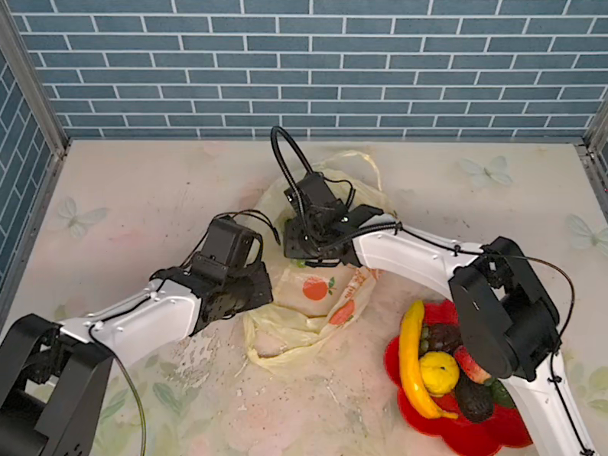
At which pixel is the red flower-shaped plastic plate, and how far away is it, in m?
(486, 439), 0.807 m
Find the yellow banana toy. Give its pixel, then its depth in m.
(410, 333), 0.872 m
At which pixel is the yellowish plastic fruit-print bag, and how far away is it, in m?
(310, 307), 0.982 m
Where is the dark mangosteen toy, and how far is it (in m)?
(435, 337), 0.890 m
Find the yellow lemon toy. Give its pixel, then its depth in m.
(440, 372), 0.844 m
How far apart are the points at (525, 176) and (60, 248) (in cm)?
95.4
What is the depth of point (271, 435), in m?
0.84
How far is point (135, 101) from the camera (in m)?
1.19
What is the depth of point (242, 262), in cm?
75.9
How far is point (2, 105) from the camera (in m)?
1.06
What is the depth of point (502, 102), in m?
1.20
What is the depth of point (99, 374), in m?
0.46
